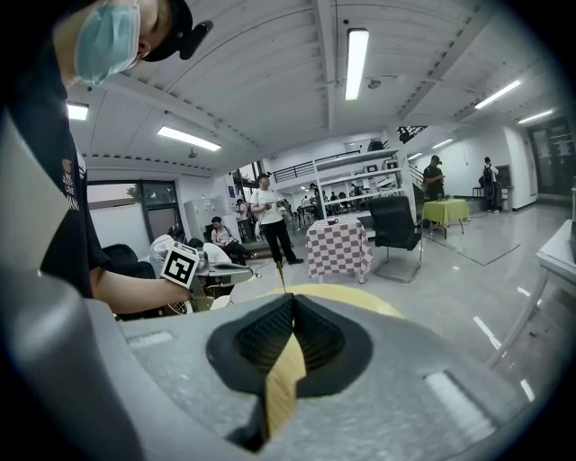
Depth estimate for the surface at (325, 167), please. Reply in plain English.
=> The surface at (325, 167) sits about 10 ft away.
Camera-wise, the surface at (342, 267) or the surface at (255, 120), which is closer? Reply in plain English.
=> The surface at (342, 267), by the look of it.
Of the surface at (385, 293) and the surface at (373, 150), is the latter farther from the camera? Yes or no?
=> yes
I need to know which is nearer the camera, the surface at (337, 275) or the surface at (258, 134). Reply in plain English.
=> The surface at (337, 275) is closer to the camera.
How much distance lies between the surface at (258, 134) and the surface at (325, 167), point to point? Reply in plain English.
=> That's roughly 6 ft.
